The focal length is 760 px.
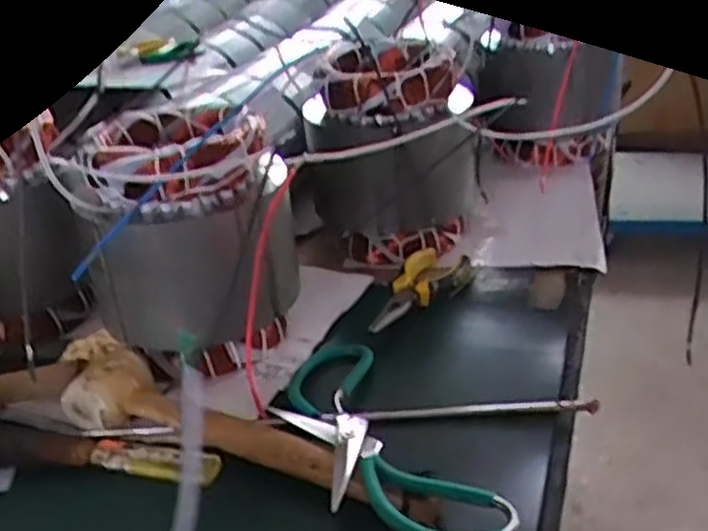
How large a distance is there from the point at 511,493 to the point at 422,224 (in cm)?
31.5

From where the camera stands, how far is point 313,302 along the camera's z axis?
65.5 centimetres

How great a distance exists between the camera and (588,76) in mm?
807

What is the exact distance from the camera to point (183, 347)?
1.862ft

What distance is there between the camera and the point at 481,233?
798mm

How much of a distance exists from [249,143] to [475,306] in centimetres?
25.4

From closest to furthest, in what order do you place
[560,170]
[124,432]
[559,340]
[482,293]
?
[124,432]
[559,340]
[482,293]
[560,170]

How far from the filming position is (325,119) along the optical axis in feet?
2.351

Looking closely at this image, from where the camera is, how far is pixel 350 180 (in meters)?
0.704

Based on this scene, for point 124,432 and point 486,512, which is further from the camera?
point 124,432

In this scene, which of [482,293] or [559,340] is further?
[482,293]

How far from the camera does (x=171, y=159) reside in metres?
0.505

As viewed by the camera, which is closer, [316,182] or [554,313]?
[554,313]

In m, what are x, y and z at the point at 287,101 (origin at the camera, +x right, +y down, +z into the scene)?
(-0.072, -0.176, 0.819)

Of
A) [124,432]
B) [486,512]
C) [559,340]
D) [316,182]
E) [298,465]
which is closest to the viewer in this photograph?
[486,512]

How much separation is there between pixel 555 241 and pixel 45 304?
0.480m

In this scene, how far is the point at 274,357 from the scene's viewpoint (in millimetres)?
612

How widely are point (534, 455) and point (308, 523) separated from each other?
15.3 cm

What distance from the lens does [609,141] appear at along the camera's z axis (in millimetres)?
951

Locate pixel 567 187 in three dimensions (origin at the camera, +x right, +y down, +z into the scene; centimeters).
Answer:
(23.8, -8.7, 84.8)

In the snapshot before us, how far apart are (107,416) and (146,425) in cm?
2.7

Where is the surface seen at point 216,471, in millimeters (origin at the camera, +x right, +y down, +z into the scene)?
(-88, 132, 490)

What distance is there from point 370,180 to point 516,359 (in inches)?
8.10
